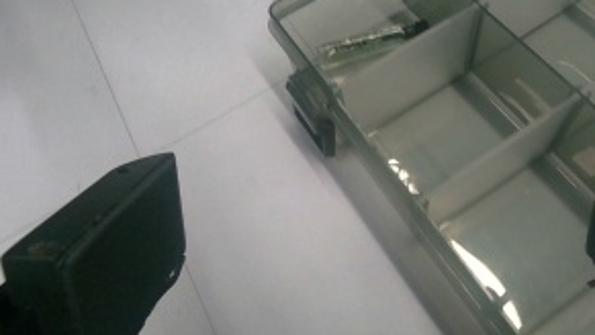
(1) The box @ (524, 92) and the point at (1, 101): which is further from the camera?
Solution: I think the point at (1, 101).
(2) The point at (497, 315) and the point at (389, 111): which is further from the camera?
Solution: I think the point at (389, 111).
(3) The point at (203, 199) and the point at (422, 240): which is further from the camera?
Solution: I think the point at (203, 199).
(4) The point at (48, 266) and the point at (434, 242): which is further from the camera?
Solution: I think the point at (434, 242).
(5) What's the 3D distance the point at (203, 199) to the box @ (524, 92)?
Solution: It's about 13.5 centimetres.
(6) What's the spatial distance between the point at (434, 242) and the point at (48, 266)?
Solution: Around 9.8 centimetres, point to point.
